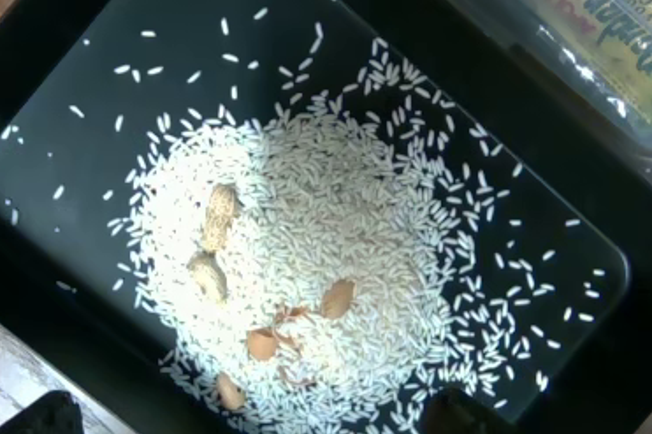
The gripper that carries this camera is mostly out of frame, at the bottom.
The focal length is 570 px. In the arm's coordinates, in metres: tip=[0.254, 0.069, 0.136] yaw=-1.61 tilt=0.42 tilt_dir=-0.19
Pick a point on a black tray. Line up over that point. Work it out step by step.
Black tray: at (36, 74)
Going straight down, the gripper lands at: (221, 286)
Gap right in the picture ≈ -0.075 m
Gap up in the picture ≈ 0.085 m
Picture right, in the arm's axes = (cos(yaw), sin(yaw)) = (cos(-1.61), sin(-1.61)) = (-0.039, -0.999)
Picture up, in the arm's axes = (-sin(yaw), cos(yaw)) = (0.999, -0.039)
Move = gap right × picture right + gap up × picture up = -0.075 × (-0.039, -0.999) + 0.085 × (0.999, -0.039) = (0.088, 0.072) m
New position = tip + move = (0.254, 0.069) + (0.088, 0.072) = (0.342, 0.141) m
Length of the move = √(0.088² + 0.072²) = 0.114 m
Lined up before the move (within 0.02 m)? 0.114 ≥ 0.02, so no
